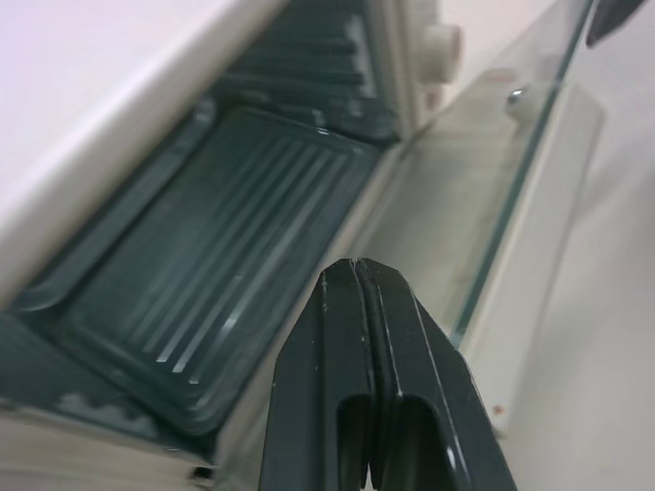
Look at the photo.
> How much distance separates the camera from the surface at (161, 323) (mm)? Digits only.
259
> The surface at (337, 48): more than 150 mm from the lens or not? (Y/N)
Y
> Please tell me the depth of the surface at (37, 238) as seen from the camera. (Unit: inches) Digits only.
3.8
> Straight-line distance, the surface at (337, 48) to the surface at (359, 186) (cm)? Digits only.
9.4
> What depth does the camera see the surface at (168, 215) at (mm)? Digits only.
318
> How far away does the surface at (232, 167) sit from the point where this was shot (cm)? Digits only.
33.6
